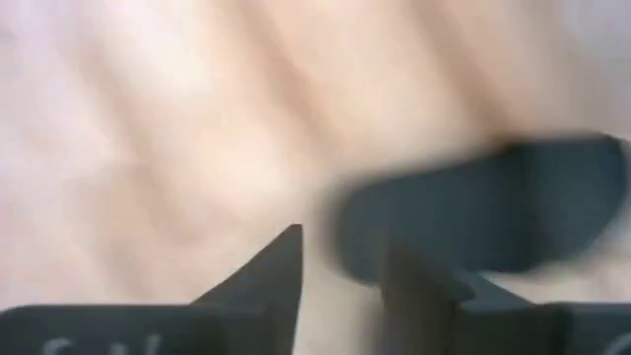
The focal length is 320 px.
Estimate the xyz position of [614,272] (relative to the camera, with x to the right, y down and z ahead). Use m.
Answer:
(0.247, 0.076, 0.261)

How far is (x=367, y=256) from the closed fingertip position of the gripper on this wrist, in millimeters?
138

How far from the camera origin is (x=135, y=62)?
23.3 cm

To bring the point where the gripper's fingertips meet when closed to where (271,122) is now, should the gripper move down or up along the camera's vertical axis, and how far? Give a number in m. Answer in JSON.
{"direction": "up", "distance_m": 0.062}

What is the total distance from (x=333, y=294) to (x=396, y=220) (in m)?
0.072

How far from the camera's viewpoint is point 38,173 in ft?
0.719

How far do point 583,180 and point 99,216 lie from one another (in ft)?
1.232

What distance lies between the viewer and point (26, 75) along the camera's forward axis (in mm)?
224

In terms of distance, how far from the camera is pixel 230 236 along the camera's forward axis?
0.751 feet

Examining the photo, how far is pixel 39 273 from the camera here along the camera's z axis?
8.42 inches

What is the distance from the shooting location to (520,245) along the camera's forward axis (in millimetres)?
254

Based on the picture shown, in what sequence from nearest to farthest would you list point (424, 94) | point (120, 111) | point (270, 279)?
point (270, 279)
point (120, 111)
point (424, 94)

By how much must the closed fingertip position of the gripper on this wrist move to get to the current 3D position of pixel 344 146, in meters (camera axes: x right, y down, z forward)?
(0.013, -0.044, 0.135)

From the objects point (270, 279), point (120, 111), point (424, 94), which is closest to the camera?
point (270, 279)

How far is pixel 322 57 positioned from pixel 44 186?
0.718 ft

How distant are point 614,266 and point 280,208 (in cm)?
27.8

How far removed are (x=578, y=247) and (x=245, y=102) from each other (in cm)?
28.9

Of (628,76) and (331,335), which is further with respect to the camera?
(628,76)

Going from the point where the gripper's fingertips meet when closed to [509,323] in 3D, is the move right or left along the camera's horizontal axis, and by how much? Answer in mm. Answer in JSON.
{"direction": "right", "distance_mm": 18}

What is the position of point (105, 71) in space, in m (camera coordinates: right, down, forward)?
(-0.151, -0.079, 0.230)

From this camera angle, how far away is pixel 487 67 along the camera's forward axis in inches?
10.36

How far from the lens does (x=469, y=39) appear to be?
0.865 feet

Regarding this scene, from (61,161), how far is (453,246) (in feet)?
0.959

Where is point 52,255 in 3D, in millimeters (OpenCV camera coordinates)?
(-177, 51, 215)

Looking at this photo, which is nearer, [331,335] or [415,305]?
[415,305]

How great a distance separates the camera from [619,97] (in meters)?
0.273
